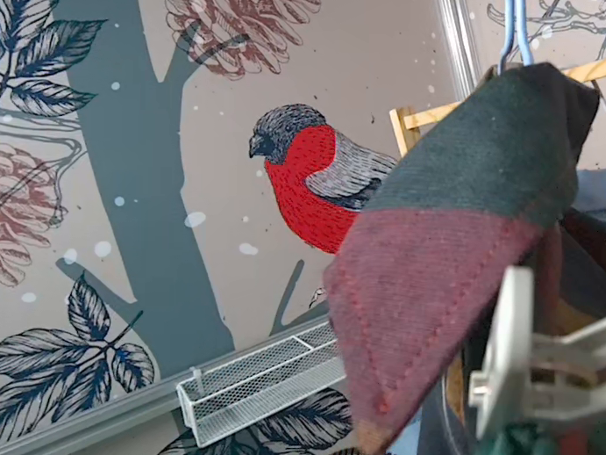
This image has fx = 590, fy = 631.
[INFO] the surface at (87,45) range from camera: 82.8 centimeters.
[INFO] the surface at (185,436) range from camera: 86.2 centimeters.
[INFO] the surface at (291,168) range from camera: 91.0 centimeters.
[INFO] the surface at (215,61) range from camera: 87.4 centimeters.
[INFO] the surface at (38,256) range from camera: 81.5 centimeters.
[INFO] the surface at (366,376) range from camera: 9.3 centimeters.
